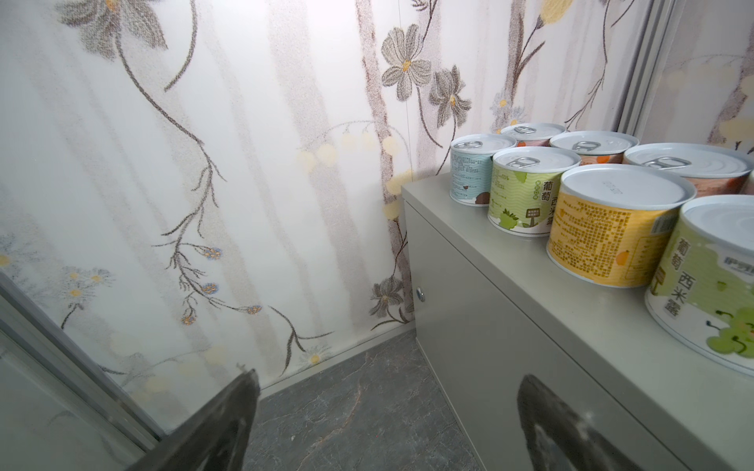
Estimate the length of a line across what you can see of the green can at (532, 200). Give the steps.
Physical span ≈ 9.0 cm
Opposite edges: (529, 236), (538, 146)
Span in pixels = √((538 − 529)² + (236 − 146)²) = 90 px
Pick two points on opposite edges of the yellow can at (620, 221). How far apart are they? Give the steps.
Physical span ≈ 9.6 cm
Opposite edges: (608, 286), (632, 165)
Span in pixels = √((632 − 608)² + (286 − 165)²) = 123 px
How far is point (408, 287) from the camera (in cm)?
63.3
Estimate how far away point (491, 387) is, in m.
0.298
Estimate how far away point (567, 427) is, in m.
0.068
